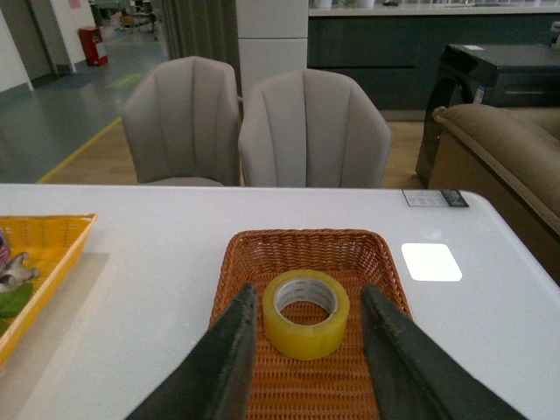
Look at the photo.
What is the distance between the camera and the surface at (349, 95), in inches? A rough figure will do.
42 in
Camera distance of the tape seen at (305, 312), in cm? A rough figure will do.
49 cm
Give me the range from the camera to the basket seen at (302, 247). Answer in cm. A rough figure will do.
56 cm
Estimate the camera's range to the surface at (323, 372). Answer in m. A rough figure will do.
0.42 m
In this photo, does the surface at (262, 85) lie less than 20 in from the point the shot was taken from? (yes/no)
no
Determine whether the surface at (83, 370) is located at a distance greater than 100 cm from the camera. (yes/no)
no
